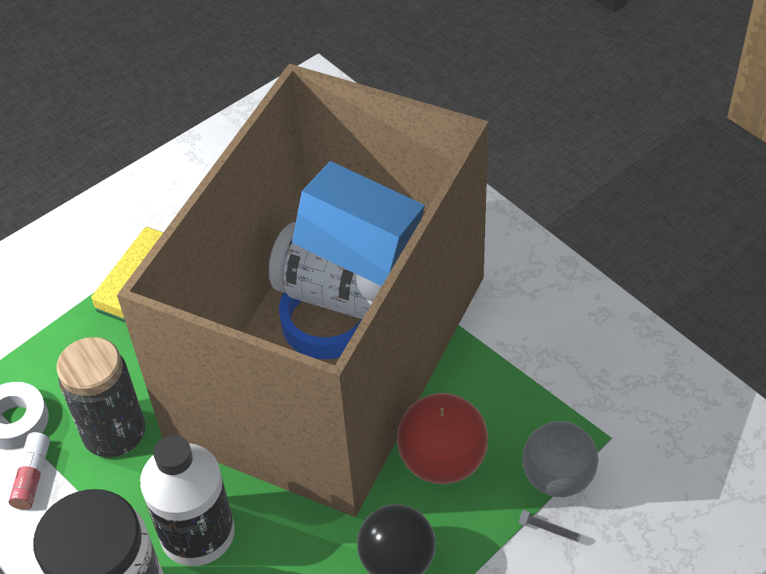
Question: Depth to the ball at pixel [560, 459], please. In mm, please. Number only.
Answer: 1126

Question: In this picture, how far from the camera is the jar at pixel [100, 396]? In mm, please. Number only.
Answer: 1142

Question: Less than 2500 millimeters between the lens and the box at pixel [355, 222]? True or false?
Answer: True.

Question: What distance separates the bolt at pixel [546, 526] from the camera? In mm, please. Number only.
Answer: 1146

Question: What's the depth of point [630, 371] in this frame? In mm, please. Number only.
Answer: 1257

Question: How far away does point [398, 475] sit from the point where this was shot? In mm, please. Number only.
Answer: 1194

